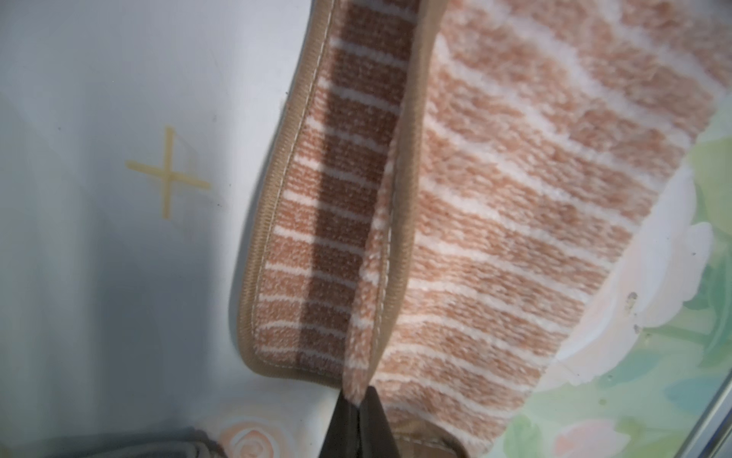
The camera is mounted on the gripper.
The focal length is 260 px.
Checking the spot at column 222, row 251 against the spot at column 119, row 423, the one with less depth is the spot at column 222, row 251.
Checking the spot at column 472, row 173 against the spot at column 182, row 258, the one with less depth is the spot at column 472, row 173.
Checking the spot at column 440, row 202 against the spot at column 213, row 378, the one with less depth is the spot at column 440, row 202.
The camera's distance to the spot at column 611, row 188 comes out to 9 cm.
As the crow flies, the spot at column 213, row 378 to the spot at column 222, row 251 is 6 cm.
